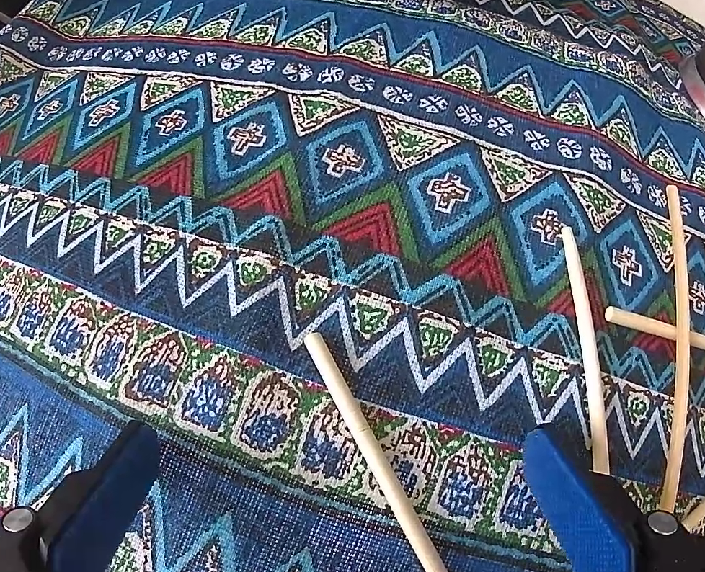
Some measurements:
| the spot at pixel (160,160) depth value (cm) | 14.9 |
| the spot at pixel (93,166) depth value (cm) | 14.8 |
| the spot at pixel (9,21) depth value (cm) | 18.0 |
| the spot at pixel (334,512) depth value (cm) | 10.5 |
| the spot at pixel (681,489) depth value (cm) | 10.6 |
| the spot at pixel (254,271) depth value (cm) | 13.1 |
| the spot at pixel (277,361) distance to camera (cm) | 12.1 |
| Euclidean the spot at pixel (254,271)–the spot at pixel (681,489) (cm) | 15.8 |
